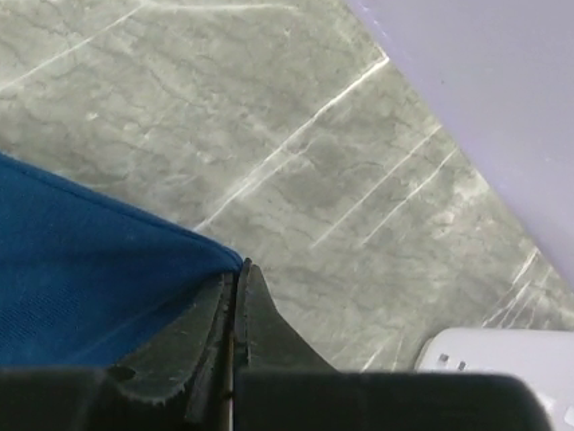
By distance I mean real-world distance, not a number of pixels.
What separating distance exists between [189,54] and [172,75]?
10 millimetres

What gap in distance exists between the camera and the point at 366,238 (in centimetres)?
24.1

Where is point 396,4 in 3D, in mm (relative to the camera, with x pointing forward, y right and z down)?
(211, 43, -84)

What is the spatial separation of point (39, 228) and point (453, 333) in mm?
192

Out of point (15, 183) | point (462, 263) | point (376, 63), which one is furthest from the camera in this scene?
point (462, 263)

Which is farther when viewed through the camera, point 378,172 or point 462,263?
point 462,263

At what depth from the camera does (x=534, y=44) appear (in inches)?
7.50

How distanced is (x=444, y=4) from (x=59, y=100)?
141 mm

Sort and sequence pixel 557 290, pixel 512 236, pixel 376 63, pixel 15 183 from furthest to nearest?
pixel 557 290 → pixel 512 236 → pixel 376 63 → pixel 15 183

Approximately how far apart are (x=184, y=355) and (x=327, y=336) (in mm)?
160

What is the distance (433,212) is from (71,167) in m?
0.172

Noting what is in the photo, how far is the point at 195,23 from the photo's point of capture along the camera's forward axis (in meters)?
0.182

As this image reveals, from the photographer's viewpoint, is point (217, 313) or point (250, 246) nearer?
point (217, 313)

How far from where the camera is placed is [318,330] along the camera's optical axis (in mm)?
233

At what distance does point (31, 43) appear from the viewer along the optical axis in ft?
0.504

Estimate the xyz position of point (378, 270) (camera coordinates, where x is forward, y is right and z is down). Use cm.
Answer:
(24.8, 4.2, 2.6)

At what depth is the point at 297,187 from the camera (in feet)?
0.707

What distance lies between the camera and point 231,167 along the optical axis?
19.8 cm

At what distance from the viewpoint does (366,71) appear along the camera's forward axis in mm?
227

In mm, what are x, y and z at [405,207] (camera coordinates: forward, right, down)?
(252, 56, -4)

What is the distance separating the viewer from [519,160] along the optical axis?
260 mm

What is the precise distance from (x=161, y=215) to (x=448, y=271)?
15.9cm

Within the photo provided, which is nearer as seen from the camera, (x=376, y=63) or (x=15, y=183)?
(x=15, y=183)
